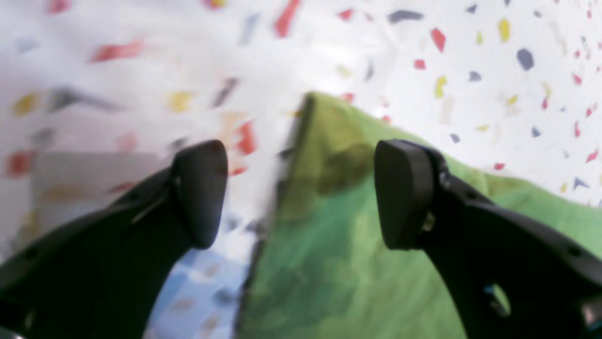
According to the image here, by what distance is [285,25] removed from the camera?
11.9cm

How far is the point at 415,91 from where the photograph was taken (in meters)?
0.14

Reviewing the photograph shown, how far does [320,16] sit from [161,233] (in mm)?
115

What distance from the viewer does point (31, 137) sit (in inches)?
3.97

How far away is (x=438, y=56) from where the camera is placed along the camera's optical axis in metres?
0.14

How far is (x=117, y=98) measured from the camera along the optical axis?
0.11 meters

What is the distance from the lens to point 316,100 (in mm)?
126

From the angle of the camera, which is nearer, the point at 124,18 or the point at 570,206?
the point at 124,18

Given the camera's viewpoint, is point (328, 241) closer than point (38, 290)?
No

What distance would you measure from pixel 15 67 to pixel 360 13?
0.15m

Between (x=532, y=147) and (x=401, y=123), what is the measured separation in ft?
0.33

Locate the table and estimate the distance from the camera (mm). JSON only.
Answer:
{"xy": [470, 47], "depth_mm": 146}

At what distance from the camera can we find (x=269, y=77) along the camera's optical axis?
12.0cm

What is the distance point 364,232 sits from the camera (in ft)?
0.46

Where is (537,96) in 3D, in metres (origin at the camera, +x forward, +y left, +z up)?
(0.162, -0.148, 0.048)

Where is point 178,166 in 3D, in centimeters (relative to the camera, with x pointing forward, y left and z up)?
(7.3, 3.7, 0.2)

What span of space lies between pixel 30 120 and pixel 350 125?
0.14 m
